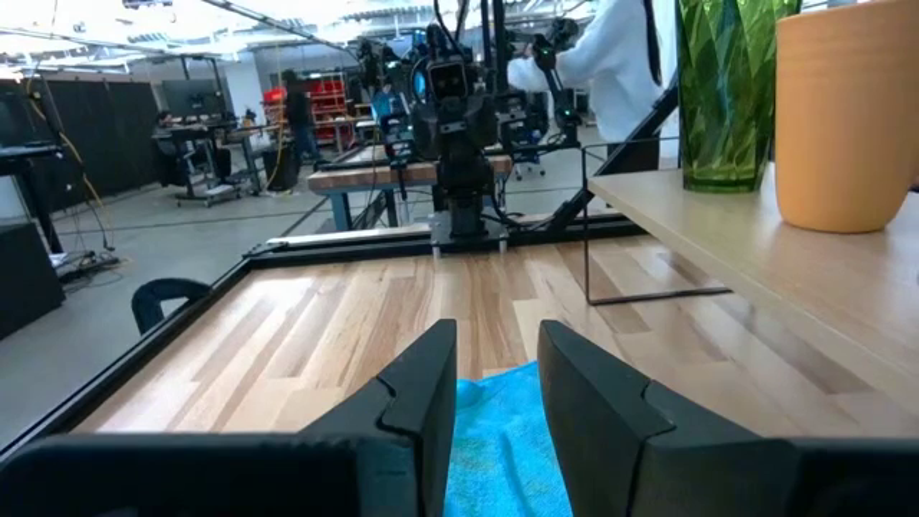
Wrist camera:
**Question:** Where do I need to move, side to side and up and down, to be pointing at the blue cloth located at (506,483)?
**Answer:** Right by 0.017 m, down by 0.175 m

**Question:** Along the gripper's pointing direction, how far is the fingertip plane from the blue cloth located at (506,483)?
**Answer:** About 0.130 m

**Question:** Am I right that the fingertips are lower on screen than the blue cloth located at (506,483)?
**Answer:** No

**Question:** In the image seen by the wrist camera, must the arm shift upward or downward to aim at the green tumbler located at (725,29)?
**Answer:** Up

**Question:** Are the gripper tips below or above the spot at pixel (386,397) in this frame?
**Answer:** Above

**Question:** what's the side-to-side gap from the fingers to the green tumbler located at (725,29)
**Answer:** Right by 0.189 m

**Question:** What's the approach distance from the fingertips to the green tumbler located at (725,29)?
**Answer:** About 0.295 m

